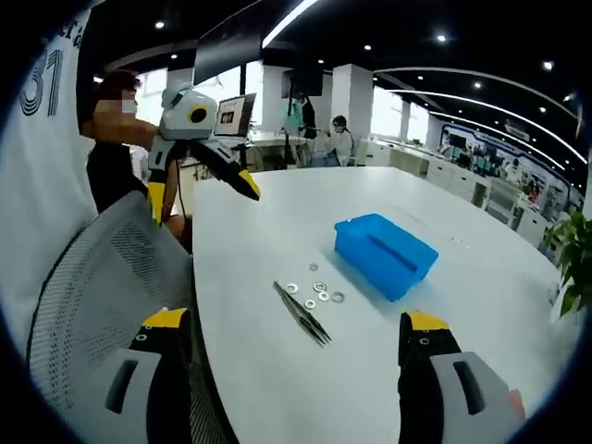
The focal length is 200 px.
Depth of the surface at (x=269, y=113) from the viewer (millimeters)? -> approx. 3783 mm
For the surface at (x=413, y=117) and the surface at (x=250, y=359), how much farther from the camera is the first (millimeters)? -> approx. 4327 mm
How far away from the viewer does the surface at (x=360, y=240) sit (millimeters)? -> approx. 314 mm
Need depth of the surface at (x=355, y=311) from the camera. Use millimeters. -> approx. 253 mm
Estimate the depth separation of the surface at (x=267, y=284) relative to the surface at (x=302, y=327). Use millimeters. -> approx. 72 mm
